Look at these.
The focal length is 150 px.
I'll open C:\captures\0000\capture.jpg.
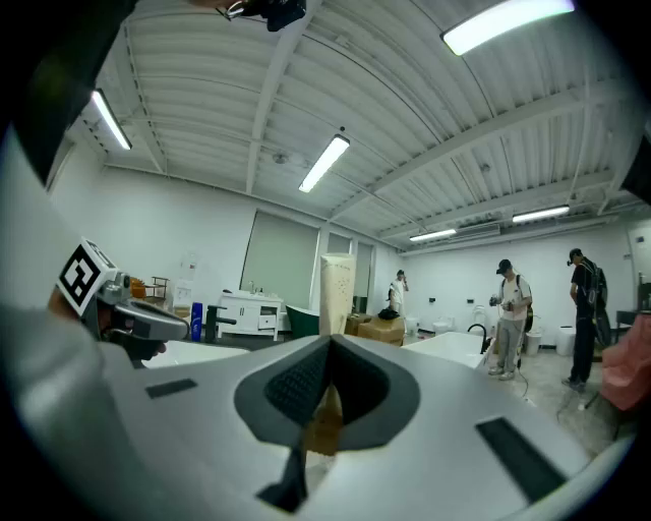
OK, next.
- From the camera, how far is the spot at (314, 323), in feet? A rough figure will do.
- I'd say 9 feet.
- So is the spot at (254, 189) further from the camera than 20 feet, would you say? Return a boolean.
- false
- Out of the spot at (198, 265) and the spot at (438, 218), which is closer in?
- The spot at (198, 265) is in front.
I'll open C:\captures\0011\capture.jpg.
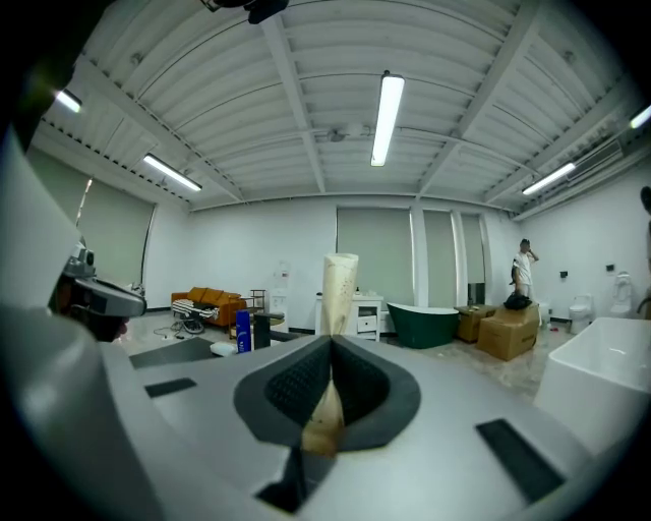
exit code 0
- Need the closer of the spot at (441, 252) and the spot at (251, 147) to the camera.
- Closer: the spot at (251, 147)
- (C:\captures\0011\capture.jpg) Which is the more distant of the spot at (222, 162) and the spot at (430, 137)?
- The spot at (222, 162).
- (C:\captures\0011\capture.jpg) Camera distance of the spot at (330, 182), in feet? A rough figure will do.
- It's roughly 10 feet from the lens.
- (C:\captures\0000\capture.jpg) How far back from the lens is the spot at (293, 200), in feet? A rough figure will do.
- Estimated at 11 feet.
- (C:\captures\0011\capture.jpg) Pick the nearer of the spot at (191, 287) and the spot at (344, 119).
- The spot at (344, 119) is the nearer one.
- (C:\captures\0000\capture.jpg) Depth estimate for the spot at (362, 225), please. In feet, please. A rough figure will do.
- Somewhere near 14 feet.
